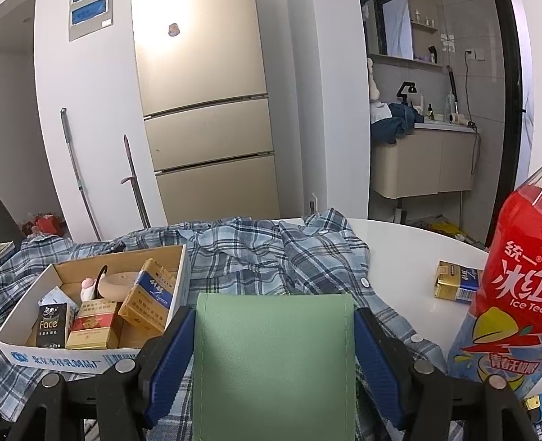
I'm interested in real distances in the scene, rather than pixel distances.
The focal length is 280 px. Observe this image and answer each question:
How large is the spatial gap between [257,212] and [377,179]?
694mm

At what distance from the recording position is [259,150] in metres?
1.139

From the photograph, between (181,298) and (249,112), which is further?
(249,112)

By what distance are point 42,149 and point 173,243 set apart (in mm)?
3465

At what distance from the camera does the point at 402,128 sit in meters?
1.192

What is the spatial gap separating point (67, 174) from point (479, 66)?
2.848 meters

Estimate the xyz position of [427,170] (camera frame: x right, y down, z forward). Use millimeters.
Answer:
(870, -293, 1349)

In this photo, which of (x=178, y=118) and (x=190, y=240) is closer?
(x=190, y=240)

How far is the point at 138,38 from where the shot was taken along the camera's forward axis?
86.1 cm

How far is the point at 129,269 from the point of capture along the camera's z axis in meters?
0.355

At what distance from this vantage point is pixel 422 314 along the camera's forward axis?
10.00 inches

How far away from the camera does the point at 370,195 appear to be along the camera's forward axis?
1826 millimetres

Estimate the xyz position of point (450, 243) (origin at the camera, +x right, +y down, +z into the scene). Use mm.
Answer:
(286, 33, 372)

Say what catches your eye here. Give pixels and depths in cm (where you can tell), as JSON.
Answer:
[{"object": "white round table", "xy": [408, 245], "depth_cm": 38.1}, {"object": "gold pack", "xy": [455, 288], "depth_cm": 25.2}, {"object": "flat pale green pouch", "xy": [273, 389], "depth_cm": 9.7}, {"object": "box", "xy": [47, 355], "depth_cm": 18.3}, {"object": "tall red ice tea bottle", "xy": [534, 263]}]

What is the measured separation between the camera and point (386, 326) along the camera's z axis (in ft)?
0.761

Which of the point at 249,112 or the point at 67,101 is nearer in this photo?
the point at 249,112

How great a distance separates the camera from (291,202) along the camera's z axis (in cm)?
183.4

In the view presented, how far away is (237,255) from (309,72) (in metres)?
1.209
